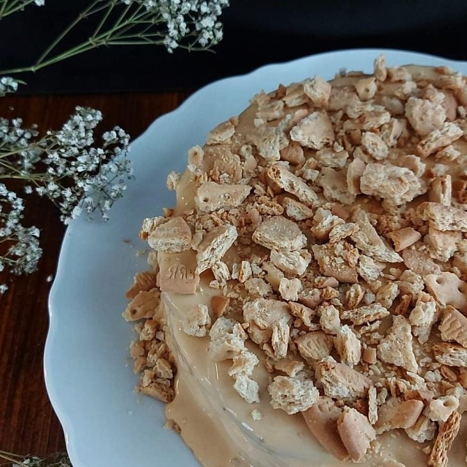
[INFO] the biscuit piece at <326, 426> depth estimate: 41 centimeters.
